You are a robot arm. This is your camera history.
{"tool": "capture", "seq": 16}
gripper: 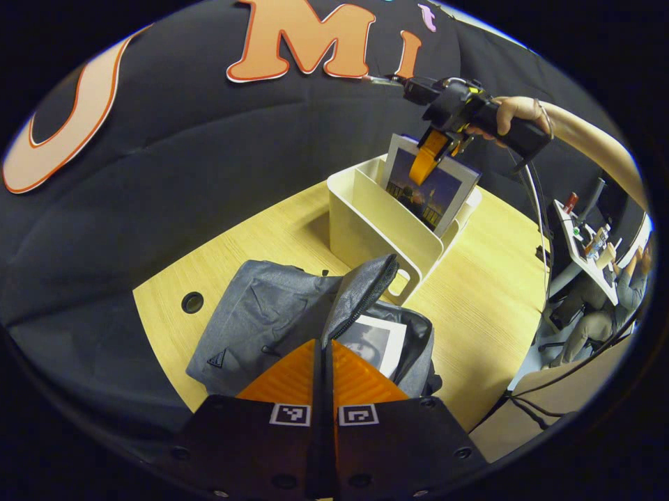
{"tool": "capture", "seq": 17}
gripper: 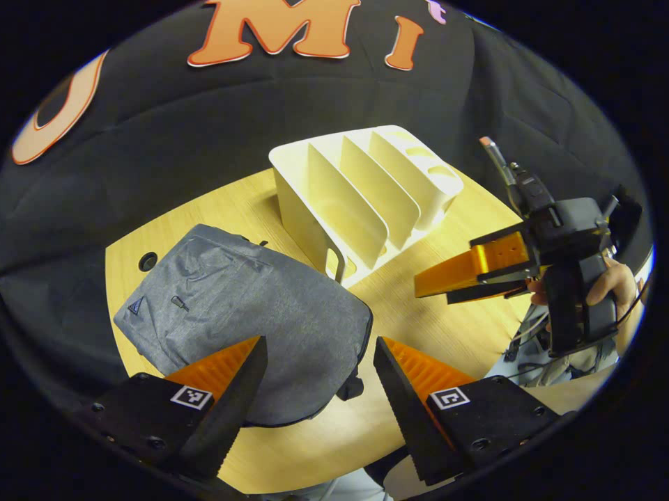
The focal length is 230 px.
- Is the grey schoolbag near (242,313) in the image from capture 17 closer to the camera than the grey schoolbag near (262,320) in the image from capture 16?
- yes
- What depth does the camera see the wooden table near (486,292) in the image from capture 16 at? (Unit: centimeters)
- 44.1 cm
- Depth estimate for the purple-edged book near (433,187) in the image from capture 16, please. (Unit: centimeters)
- 33.9 cm
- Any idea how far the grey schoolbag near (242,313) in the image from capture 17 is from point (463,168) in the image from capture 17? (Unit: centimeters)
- 144.3 cm
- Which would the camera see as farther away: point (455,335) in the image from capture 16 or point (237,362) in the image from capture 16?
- point (455,335) in the image from capture 16
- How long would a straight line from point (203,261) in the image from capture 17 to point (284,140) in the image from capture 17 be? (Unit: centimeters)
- 40.7 cm
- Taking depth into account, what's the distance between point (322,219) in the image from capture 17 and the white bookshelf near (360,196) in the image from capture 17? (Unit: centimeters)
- 16.0 cm
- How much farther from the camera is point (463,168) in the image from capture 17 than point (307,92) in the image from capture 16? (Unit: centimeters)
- 79.2 cm
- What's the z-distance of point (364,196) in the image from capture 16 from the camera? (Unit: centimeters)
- 45.1 cm
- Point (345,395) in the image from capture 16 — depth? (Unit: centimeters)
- 7.8 cm
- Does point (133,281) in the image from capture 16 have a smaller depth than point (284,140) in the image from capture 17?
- yes
